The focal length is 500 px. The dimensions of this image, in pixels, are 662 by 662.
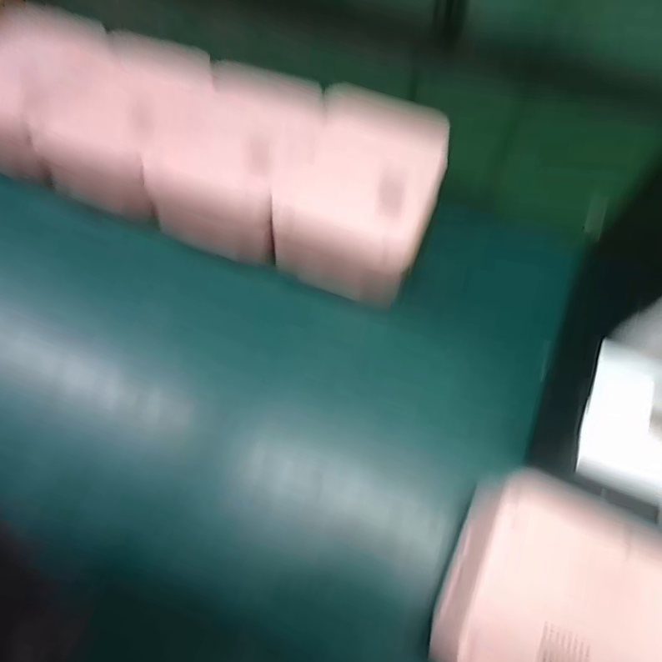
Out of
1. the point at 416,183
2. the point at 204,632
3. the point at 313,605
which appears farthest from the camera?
the point at 313,605

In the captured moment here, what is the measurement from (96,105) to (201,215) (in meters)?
0.144

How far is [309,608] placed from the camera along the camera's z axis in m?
0.437

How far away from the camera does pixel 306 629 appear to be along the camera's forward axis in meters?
0.428

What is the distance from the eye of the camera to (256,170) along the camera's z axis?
1.125ft

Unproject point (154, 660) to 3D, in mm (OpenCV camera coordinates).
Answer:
(-130, 243, 365)

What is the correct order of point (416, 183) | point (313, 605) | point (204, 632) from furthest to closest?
1. point (313, 605)
2. point (204, 632)
3. point (416, 183)

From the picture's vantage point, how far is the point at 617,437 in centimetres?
25.2

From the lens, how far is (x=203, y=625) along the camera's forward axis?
1.286ft

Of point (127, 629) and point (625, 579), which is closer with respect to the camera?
point (625, 579)

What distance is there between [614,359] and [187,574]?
0.341m

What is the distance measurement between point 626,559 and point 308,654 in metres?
0.286

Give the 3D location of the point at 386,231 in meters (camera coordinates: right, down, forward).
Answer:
(0.036, -0.065, 0.325)

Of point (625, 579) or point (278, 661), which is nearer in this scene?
point (625, 579)

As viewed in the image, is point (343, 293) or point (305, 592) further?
point (305, 592)

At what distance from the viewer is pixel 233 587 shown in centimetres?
41.2

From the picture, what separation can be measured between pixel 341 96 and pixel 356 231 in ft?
0.406

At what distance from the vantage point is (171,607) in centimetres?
37.9

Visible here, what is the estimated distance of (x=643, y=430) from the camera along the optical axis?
0.252 meters

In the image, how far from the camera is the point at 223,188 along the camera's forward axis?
0.337 metres

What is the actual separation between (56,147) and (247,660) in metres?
0.432

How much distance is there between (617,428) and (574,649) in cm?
10.6

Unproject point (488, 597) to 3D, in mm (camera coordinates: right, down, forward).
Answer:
(76, 129, 240)
